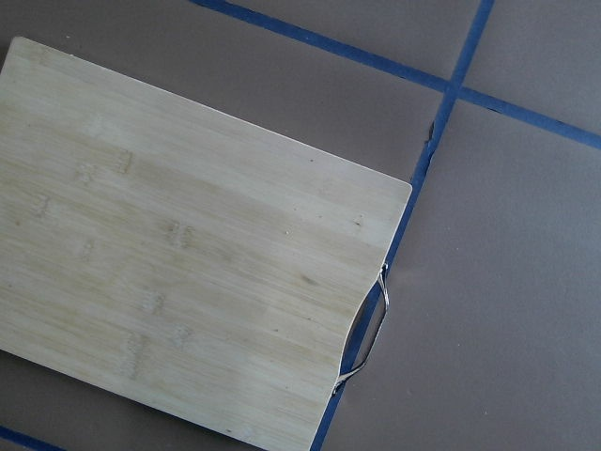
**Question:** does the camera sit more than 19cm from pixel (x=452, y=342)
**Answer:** yes

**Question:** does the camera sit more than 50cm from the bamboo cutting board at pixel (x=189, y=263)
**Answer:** no

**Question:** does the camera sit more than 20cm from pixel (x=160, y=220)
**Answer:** yes

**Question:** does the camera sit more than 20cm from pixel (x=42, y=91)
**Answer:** yes

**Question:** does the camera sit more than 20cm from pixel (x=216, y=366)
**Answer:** yes

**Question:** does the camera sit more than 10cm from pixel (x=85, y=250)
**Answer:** yes

